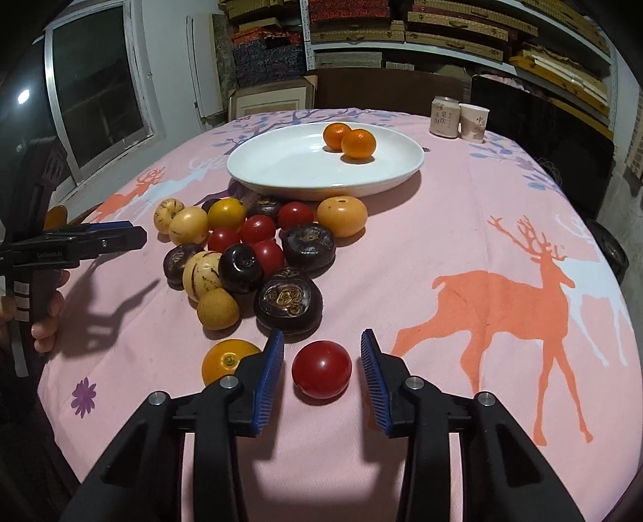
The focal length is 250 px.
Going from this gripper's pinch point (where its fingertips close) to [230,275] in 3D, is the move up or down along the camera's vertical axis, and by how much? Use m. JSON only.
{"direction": "up", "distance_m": 0.036}

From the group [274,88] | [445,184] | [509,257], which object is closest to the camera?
[509,257]

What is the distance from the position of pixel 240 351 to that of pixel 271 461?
6.1cm

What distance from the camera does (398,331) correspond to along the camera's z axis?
0.145 m

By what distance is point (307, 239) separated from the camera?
0.603ft

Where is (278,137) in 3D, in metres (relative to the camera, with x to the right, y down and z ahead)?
(-0.075, -0.227, 0.361)

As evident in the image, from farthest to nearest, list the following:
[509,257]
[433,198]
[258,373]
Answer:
[433,198] > [509,257] > [258,373]

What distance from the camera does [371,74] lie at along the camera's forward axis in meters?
1.003

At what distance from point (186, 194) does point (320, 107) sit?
127.6cm

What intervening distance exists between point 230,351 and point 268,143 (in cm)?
34.6

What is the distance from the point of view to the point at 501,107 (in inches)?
29.72

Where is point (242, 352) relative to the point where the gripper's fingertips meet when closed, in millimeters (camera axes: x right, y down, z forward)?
(-40, 1, -18)

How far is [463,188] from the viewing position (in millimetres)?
268

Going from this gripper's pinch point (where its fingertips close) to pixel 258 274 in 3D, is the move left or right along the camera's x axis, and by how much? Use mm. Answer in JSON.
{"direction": "left", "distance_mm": 41}

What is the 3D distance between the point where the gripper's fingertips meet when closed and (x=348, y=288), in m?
0.053

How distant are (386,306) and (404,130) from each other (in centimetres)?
45.6

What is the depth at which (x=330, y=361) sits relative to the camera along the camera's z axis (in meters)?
0.113

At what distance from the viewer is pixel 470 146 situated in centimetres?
39.5

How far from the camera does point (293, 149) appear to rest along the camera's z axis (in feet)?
1.174

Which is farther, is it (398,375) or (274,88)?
(274,88)

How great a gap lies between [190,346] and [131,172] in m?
1.442

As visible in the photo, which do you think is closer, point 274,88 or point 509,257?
point 509,257

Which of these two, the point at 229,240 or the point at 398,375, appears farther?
the point at 229,240

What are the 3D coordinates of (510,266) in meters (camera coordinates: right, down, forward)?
(0.164, -0.006, 0.172)

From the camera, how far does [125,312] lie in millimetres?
167

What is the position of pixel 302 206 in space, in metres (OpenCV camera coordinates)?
(-0.018, -0.058, 0.207)

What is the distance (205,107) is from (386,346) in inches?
70.87
